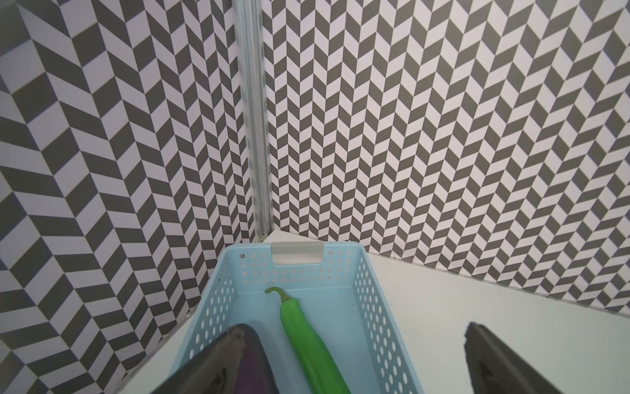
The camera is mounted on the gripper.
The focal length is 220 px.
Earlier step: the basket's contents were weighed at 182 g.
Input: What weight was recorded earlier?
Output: 182 g
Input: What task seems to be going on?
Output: Picking or placing vegetable-like items in a basket
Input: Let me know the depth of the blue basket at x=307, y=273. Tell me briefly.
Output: 37.0 centimetres or so.
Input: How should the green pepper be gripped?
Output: Gently, around the middle of its body
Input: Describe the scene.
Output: A light blue perforated basket sits on a white surface, holding a long green pepper and a dark purple, rounded object. Behind it are walls covered in a dark and light geometric zigzag pattern. Blurry dark gripper fingers show at the bottom of the view.
